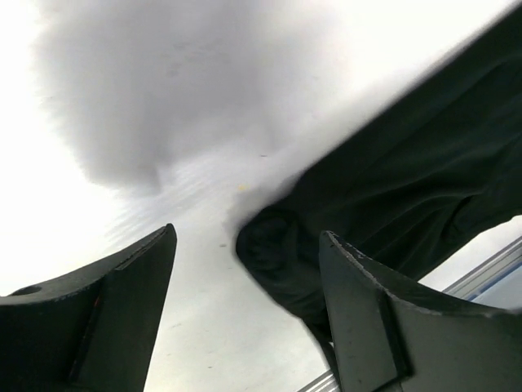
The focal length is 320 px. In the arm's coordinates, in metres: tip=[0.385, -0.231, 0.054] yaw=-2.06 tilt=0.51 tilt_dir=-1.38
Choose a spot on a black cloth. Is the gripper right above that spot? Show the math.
Black cloth: at (428, 175)
Where the gripper would land: (221, 193)
Gap right in the image ≈ 0.154 m
Gap up in the image ≈ -0.015 m (measured in the arm's xy plane; from this camera angle, the point appears above the landing spot)
Image right, in the arm's axes = (cos(yaw), sin(yaw)) = (cos(-2.06), sin(-2.06)) = (-0.470, -0.883)
Image up, in the arm's axes = (-sin(yaw), cos(yaw)) = (0.883, -0.470)
Move = gap right * image right + gap up * image up = 0.154 * (-0.470, -0.883) + (-0.015) * (0.883, -0.470) = (-0.086, -0.129) m
New position = tip + move = (0.385, -0.231) + (-0.086, -0.129) = (0.299, -0.360) m
Distance to move = sqrt((-0.086)^2 + (-0.129)^2) = 0.155 m
Lined up (within 0.02 m)? 0.155 >= 0.02, so no
